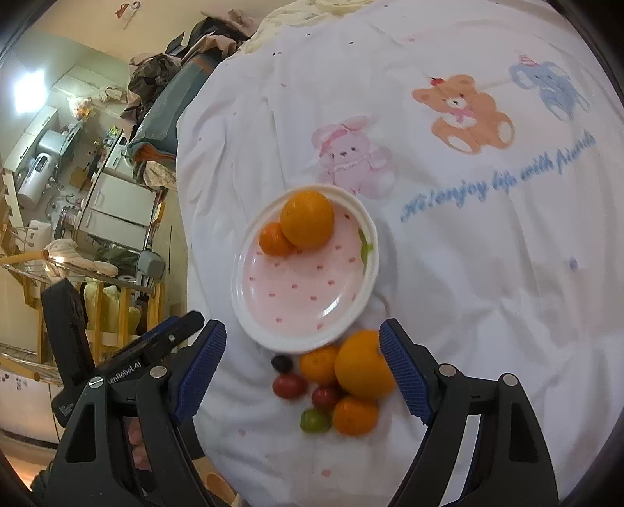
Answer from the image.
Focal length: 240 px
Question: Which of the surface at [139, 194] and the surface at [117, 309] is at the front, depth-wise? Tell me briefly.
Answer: The nearer one is the surface at [117, 309].

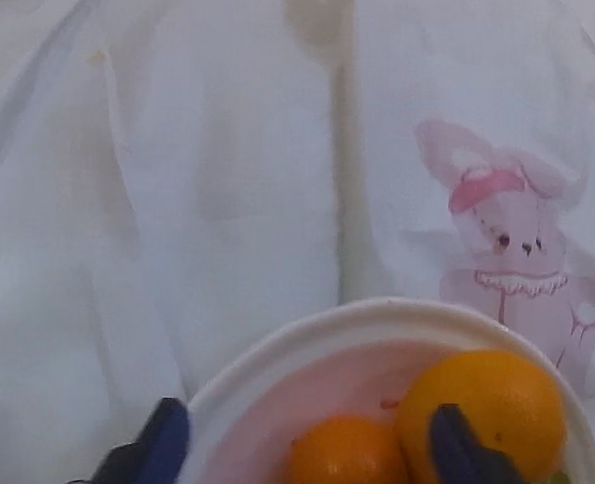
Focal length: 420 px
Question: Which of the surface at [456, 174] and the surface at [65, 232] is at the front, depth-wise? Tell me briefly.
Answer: The nearer one is the surface at [65, 232].

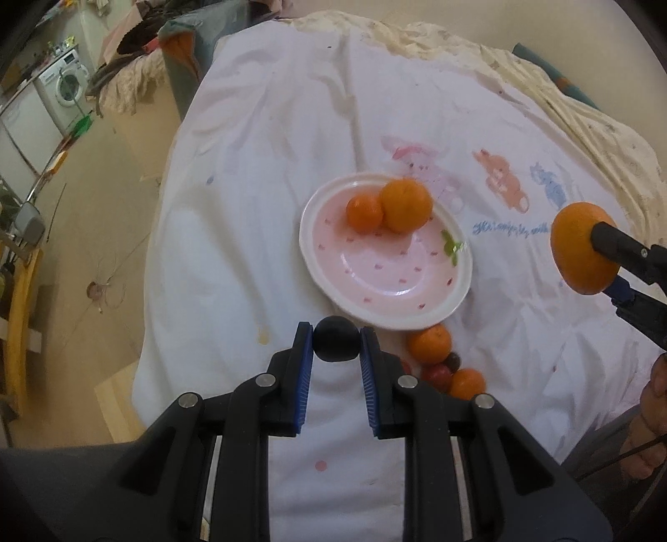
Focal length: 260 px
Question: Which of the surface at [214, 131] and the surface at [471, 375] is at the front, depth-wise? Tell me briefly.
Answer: The nearer one is the surface at [471, 375].

